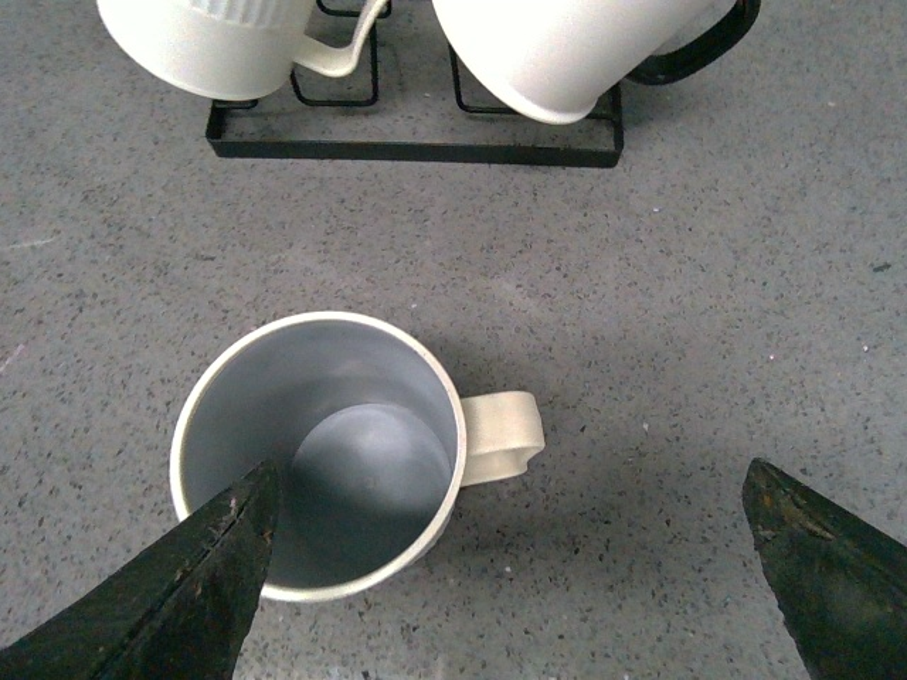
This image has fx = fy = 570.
[request] What is the distance that the fingertips are from the cup seen at (332, 395)?
[reply] 14.8 centimetres from the fingertips.
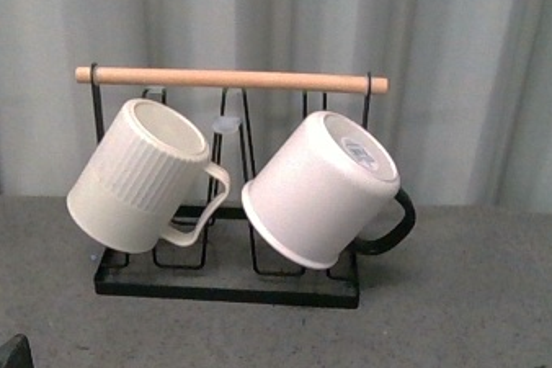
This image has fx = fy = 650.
[request] What is the distance that the fingertips are from the cup seen at (144, 166)?
[reply] 38.2 centimetres from the fingertips.
